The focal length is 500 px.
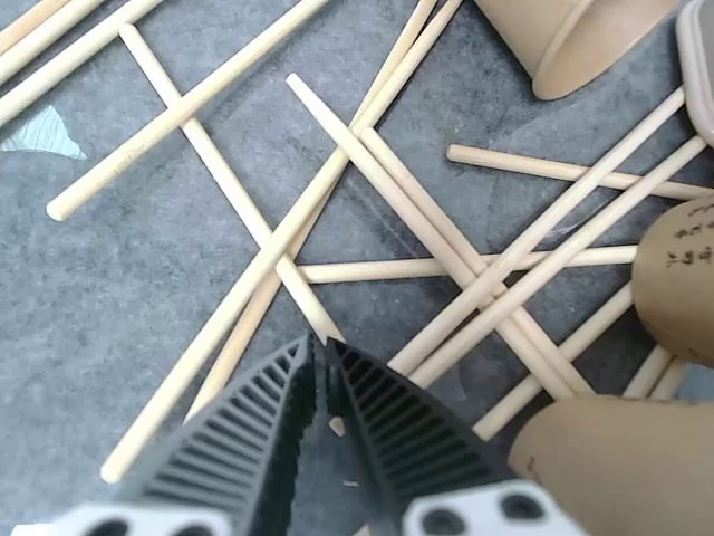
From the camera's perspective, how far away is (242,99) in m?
0.167

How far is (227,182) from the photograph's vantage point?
0.151 m

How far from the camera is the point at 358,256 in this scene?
0.158 metres

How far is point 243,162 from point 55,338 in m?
0.075

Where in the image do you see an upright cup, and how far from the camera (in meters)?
(625,470), 0.093 meters

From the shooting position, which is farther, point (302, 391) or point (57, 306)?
point (57, 306)

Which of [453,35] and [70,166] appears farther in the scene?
[453,35]

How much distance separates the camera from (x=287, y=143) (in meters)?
0.165

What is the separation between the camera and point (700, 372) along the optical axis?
6.44 inches

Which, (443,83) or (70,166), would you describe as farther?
(443,83)

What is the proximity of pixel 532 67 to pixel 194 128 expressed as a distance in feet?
0.351

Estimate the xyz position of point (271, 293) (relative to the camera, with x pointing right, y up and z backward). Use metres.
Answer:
(-0.025, -0.007, -0.148)

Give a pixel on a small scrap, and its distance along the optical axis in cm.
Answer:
(45, 133), 15.5 cm

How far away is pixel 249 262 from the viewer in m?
0.153

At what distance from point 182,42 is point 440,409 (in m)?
0.146

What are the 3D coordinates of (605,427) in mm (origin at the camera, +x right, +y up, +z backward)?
(54, -34, -109)

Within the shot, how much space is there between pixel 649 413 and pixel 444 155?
3.97 inches

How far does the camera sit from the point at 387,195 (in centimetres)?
14.9

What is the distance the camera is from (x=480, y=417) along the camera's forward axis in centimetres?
15.0
